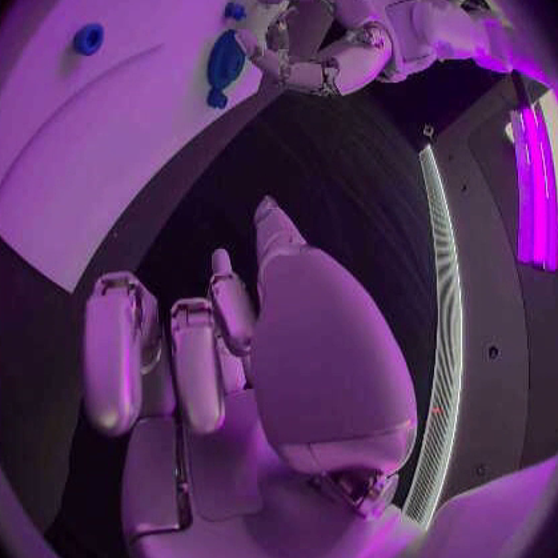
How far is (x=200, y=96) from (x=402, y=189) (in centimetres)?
193.6

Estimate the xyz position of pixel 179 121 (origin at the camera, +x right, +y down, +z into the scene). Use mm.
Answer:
(-107, -138, 148)

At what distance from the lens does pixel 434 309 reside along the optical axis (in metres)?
1.387

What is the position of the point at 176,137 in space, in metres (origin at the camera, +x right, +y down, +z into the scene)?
(-0.115, -0.129, 0.160)

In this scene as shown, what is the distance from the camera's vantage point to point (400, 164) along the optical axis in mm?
1592

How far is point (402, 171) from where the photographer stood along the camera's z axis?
1.586m

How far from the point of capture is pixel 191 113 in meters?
0.158

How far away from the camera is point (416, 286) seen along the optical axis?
4.057 feet

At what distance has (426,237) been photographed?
1562 mm

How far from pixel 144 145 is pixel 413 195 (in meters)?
2.293

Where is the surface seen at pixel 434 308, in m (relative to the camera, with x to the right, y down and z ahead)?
(1.555, 0.228, 1.392)

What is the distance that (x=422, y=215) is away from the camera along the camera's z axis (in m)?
1.632

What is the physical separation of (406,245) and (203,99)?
159.4cm

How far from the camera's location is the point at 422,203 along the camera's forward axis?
1.717 m

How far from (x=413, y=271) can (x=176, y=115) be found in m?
1.656

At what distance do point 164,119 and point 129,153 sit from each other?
4.5 centimetres

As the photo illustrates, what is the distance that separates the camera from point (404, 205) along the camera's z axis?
1395 mm

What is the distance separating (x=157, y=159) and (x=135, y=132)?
4.9 cm
